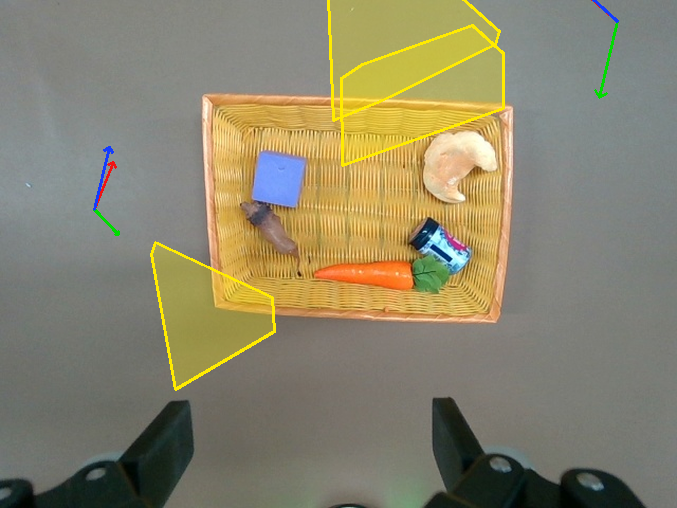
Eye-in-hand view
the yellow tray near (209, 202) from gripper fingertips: 41.8 centimetres
